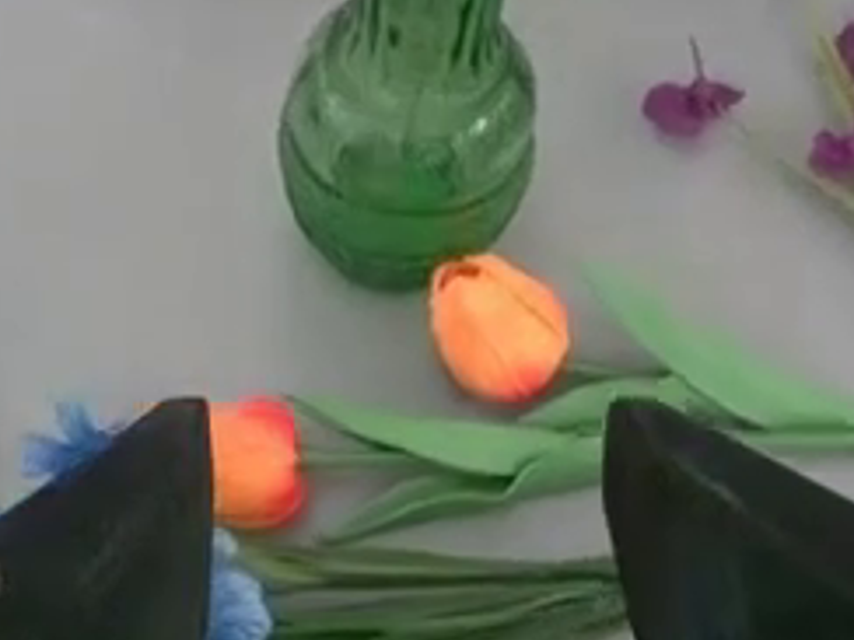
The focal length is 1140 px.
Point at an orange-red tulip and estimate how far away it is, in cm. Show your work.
Location: (491, 306)
Edges: (500, 260), (500, 400)
Span in pixels = 400 - 260 = 140 px
True span ≈ 3.9 cm
Distance = focal length × true span / span in pixels = 1140 × 3.9 / 140 = 31.8 cm
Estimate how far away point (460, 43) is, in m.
0.27
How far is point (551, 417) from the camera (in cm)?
32.5
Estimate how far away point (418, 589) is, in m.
0.29
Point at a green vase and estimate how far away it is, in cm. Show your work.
Location: (407, 124)
Edges: (307, 58), (530, 73)
Span in pixels = √((530 - 307)² + (73 - 58)²) = 224 px
True span ≈ 5.9 cm
Distance = focal length × true span / span in pixels = 1140 × 5.9 / 224 = 30.0 cm
